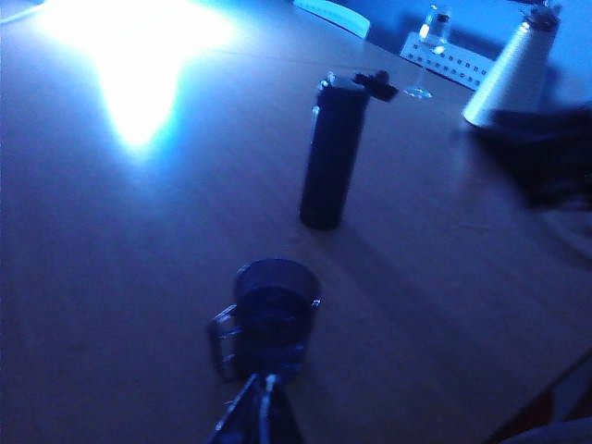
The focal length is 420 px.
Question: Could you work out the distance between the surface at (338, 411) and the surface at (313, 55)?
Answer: Roughly 119.3 centimeters in a straight line.

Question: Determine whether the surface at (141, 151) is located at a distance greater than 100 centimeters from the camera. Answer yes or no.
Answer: no

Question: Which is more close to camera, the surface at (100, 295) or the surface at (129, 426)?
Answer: The closer one is the surface at (129, 426).

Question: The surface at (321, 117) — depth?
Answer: About 53.5 centimeters from the camera.

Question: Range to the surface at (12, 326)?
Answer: Depth: 42.4 centimeters.

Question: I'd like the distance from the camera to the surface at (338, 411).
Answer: The camera is 39.5 centimeters from the surface at (338, 411).

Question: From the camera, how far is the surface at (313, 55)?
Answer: Somewhere near 135.0 centimeters.

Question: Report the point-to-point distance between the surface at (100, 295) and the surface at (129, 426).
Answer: Around 16.3 centimeters.

